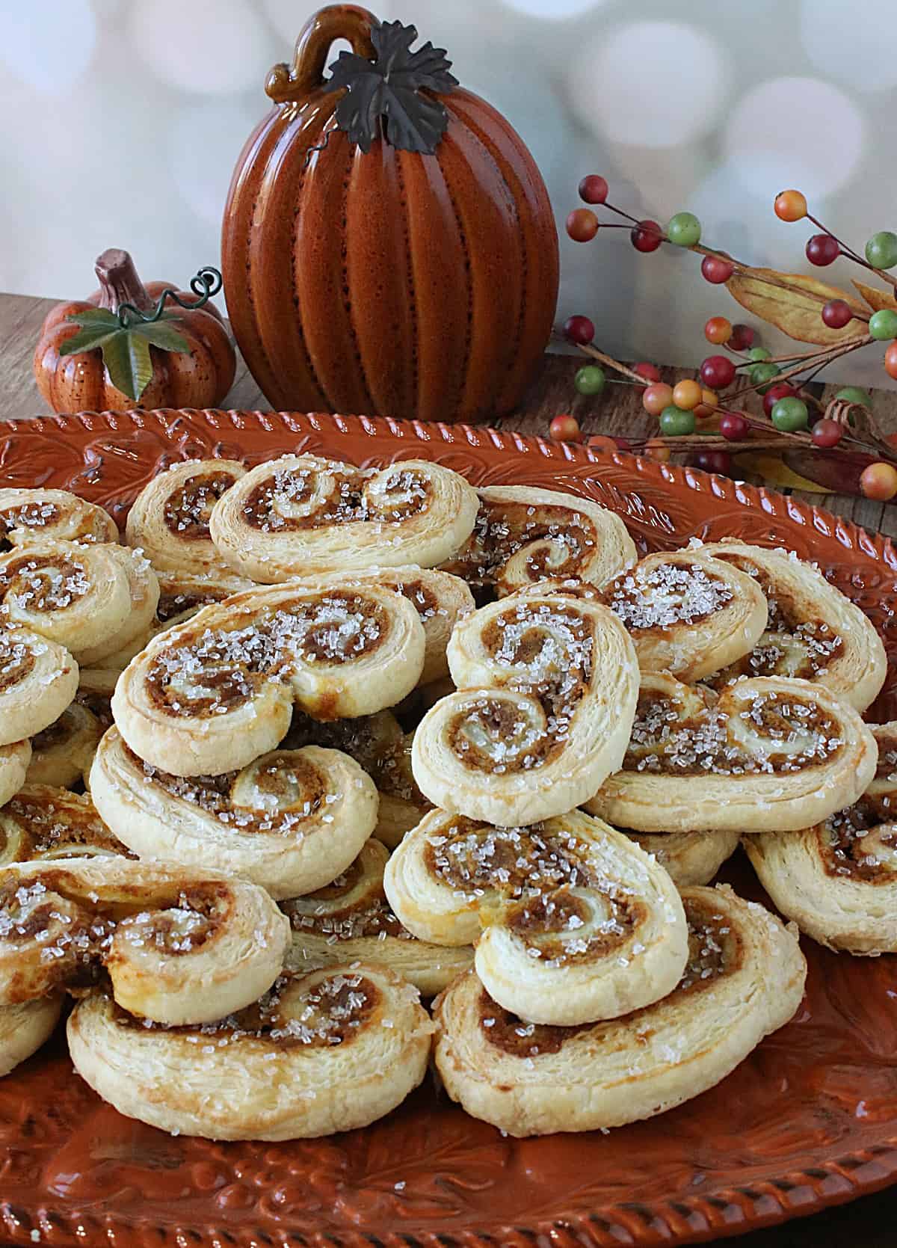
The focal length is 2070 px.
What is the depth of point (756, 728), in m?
0.499
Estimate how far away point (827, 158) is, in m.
0.692
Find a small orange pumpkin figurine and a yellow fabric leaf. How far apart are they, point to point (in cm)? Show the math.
Small orange pumpkin figurine: pixel (134, 345), depth: about 69.2 cm
Yellow fabric leaf: pixel (794, 305), depth: about 69.4 cm
Difference across the image: about 22.2 cm
Depth difference = 69.4 - 69.2 = 0.2 cm
Straight-line distance = sqrt(difference across the image^2 + depth difference^2) = sqrt(22.2^2 + 0.2^2) = 22.2 cm
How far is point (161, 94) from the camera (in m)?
0.752
